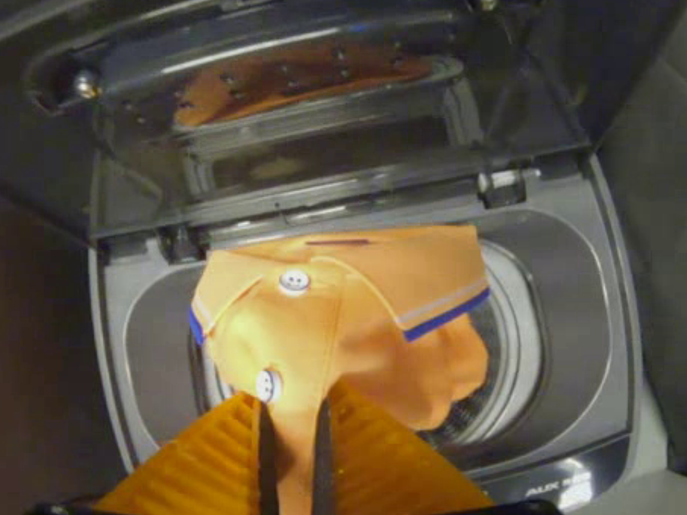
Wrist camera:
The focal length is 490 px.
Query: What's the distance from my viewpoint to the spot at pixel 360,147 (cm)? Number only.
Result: 24.3
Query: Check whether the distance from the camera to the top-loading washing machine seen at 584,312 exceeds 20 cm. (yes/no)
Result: Yes.
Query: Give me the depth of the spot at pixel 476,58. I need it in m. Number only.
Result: 0.178
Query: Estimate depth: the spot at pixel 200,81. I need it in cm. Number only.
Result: 15.7
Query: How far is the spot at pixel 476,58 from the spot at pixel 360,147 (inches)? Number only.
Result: 3.3
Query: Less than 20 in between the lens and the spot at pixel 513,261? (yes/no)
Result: Yes.
